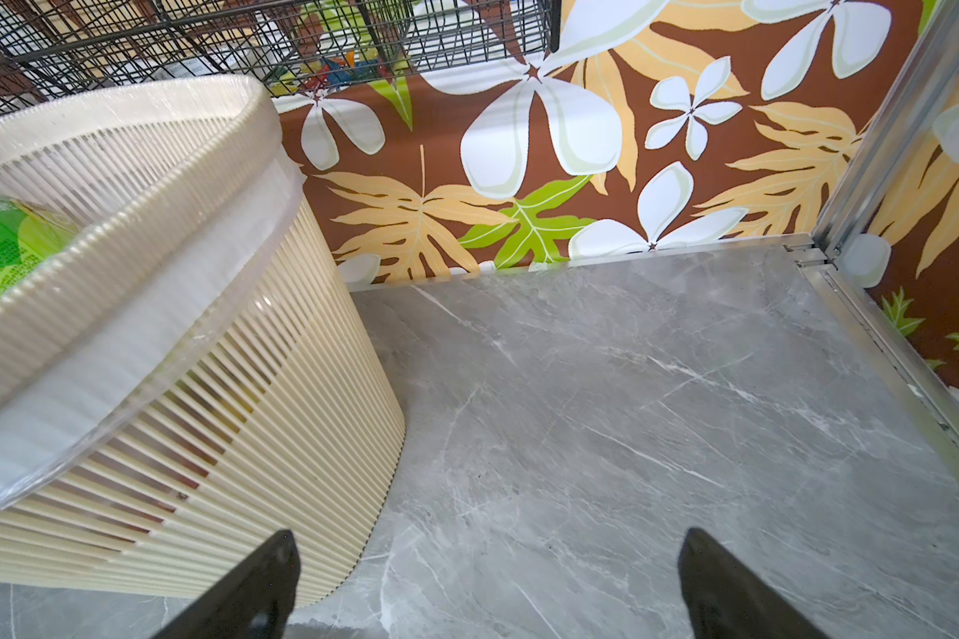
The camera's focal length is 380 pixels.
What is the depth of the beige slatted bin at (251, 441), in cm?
21.0
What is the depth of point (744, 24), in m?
0.35
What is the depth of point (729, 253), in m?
0.49
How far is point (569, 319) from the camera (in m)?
0.46
